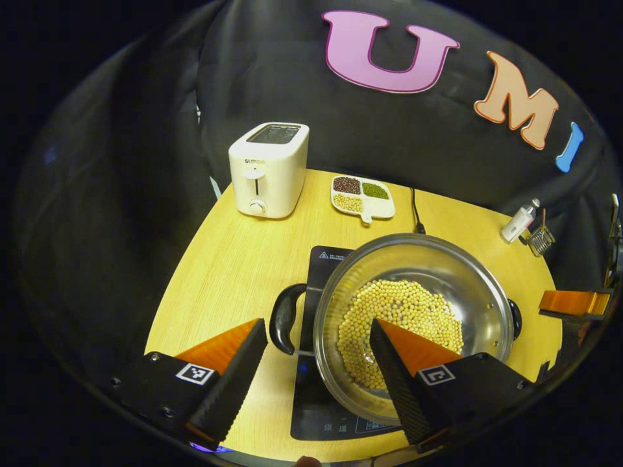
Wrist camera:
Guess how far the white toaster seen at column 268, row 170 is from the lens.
~0.33 m.
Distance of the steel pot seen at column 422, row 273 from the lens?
~0.25 m.
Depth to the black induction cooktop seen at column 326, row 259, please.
~0.31 m.
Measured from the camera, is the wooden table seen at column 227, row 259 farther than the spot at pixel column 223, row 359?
Yes.
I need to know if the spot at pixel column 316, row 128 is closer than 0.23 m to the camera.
No.
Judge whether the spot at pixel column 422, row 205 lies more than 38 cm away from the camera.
Yes.
